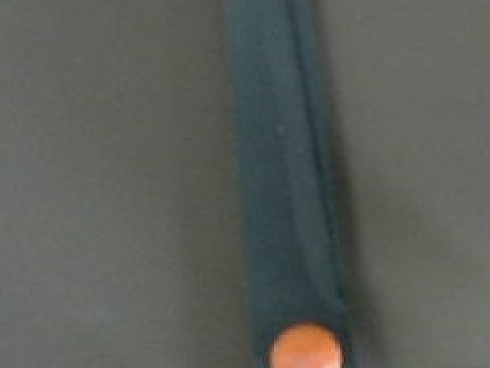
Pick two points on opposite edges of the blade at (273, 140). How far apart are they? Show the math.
True size ~ 1.3 cm
Edge pixels: (238, 145), (327, 134)
Size in the image = sqrt((327 - 238)**2 + (145 - 134)**2) = 90 px
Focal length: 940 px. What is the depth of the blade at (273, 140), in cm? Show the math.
Depth = focal length * true size / size in the image = 940 * 1.3 / 90 = 13.6 cm
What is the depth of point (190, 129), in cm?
13.5
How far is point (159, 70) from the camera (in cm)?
13.4
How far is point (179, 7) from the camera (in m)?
0.13
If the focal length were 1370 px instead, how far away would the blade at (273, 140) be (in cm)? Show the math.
Depth = focal length * true size / size in the image = 1370 * 1.3 / 90 = 19.8 cm
